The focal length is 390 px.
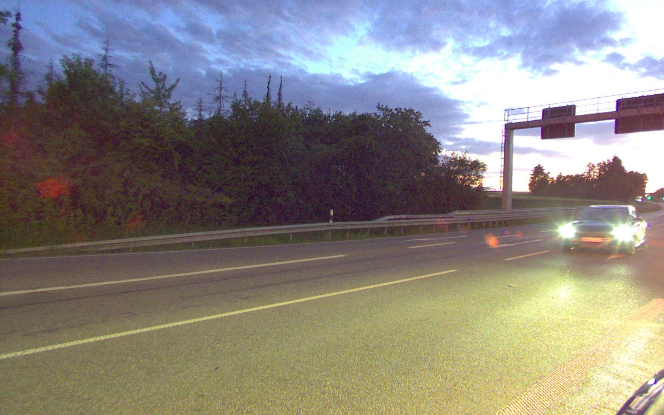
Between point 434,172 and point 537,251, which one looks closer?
point 537,251

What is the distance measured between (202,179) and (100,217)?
181 inches

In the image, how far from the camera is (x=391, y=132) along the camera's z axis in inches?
963

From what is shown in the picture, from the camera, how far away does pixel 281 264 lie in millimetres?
9627

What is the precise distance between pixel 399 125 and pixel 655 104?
15.8 meters

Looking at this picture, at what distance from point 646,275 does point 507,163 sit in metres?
24.4

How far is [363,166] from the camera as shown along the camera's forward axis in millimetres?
23513

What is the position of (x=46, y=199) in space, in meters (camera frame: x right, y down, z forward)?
(-10.72, -0.29, 14.67)

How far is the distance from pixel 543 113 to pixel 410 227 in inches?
556

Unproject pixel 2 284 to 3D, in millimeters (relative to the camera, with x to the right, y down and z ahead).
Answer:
(-6091, 1360, 7225)

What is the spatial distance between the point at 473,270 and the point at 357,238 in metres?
9.13

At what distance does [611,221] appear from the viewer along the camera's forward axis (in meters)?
11.4

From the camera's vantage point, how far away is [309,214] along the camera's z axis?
69.4 feet

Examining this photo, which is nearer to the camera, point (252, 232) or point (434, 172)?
point (252, 232)

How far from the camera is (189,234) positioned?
13.8m

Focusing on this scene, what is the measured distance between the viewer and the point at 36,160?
14380 mm

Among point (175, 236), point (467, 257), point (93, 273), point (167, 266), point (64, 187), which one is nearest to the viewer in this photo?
point (93, 273)

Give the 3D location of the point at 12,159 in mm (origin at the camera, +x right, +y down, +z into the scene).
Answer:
(-11789, -1719, 14355)

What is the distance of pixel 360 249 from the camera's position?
12.7 metres

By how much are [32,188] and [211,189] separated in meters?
7.33

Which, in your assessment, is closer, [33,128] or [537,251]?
[537,251]

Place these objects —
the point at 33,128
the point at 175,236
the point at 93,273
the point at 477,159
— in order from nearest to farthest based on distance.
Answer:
1. the point at 93,273
2. the point at 175,236
3. the point at 33,128
4. the point at 477,159

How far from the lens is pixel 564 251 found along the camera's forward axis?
39.6 feet
